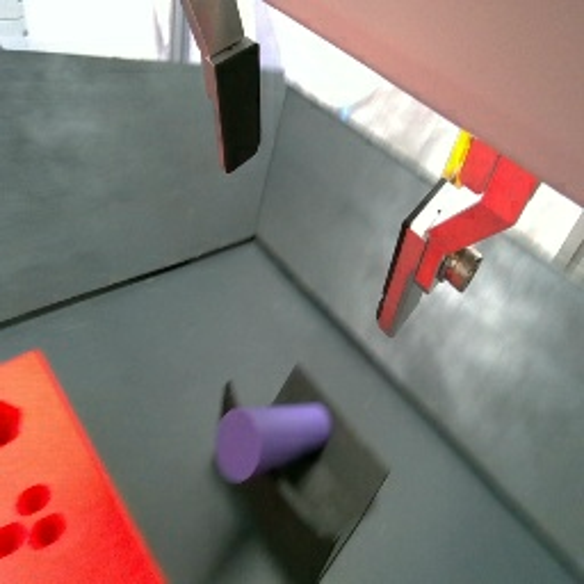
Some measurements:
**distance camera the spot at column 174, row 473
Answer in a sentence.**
That's 31.1 cm.

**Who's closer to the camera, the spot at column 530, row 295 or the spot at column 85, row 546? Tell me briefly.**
The spot at column 85, row 546, it seems.

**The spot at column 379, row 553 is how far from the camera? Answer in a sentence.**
The depth is 31.2 cm.

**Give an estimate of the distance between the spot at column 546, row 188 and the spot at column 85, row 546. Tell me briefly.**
Looks like 60.3 cm.

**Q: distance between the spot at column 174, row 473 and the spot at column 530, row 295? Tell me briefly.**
Around 42.0 cm.

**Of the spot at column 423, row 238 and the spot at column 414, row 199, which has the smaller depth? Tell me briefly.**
The spot at column 423, row 238.

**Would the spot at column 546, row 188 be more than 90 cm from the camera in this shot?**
No

